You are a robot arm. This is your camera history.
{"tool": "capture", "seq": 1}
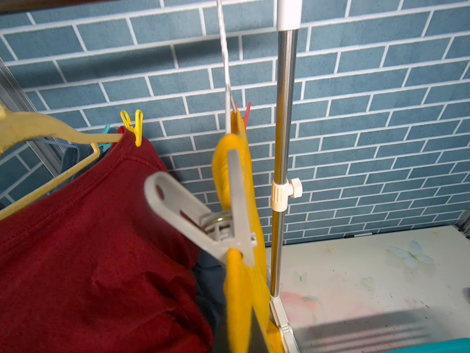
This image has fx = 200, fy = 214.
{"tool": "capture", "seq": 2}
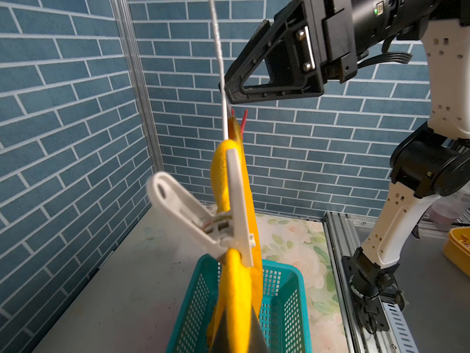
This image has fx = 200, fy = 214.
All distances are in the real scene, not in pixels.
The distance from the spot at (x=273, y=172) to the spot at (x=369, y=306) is 18.4 inches.
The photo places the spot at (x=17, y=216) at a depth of 15.7 inches.
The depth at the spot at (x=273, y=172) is 29.9 inches.
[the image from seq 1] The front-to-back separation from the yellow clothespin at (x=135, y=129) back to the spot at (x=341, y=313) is 5.8 inches.
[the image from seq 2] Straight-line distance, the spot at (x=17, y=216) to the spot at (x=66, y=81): 11.6 inches.
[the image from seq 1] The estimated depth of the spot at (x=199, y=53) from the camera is 15.2 inches.
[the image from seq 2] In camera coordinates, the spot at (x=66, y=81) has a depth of 19.0 inches.
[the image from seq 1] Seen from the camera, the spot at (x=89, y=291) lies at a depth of 8.9 inches.
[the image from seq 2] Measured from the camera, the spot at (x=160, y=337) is 17.4 inches away.
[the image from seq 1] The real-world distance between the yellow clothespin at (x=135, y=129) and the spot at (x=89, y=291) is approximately 9.4 inches.
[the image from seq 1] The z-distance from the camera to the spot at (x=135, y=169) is 13.2 inches.
